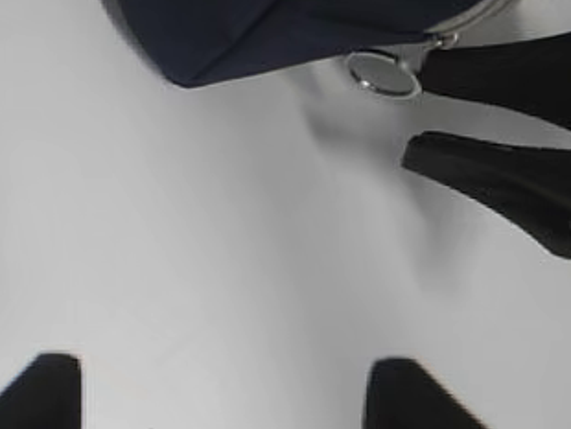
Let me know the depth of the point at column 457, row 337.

Approximately 41.2 centimeters.

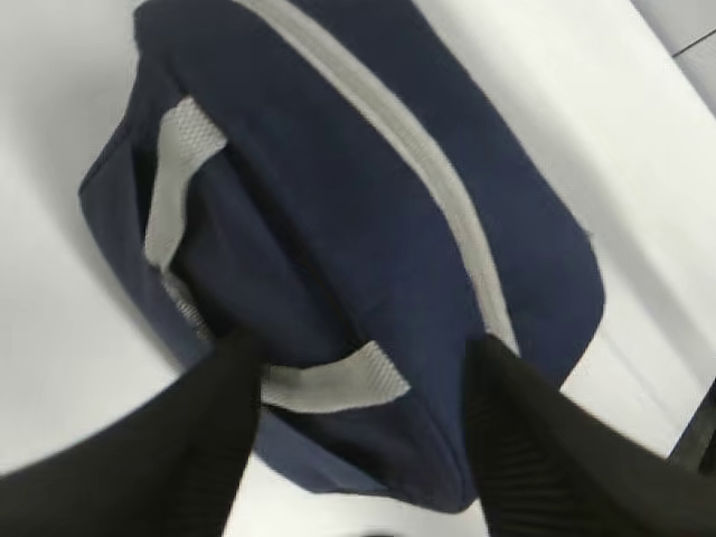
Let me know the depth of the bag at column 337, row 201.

Approximately 18.1 centimeters.

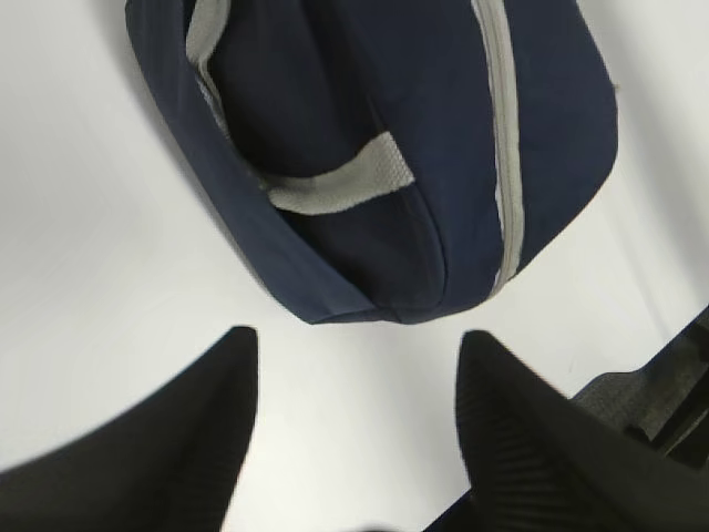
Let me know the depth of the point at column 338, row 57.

Approximately 20.3 centimeters.

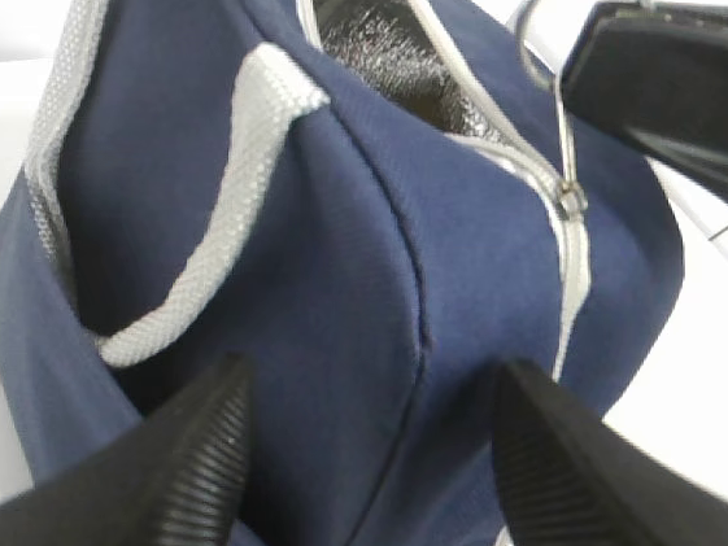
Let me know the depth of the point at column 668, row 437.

Approximately 48.9 centimeters.

